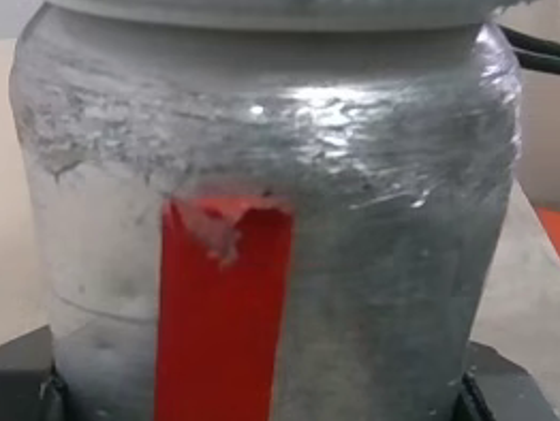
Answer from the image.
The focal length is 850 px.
Tell me if point column 221, row 310 is nearer to the camera than 3.5 cm. Answer: no
Estimate how far from the lens point column 219, row 99 is. Use cm. Answer: 6.1 cm
The jar at pixel column 259, row 362 from point column 221, row 310, distance? Use cm. Answer: 0.5 cm
In this picture, how far from the camera is the jar at pixel column 259, row 362? Use cm. Answer: 6.4 cm
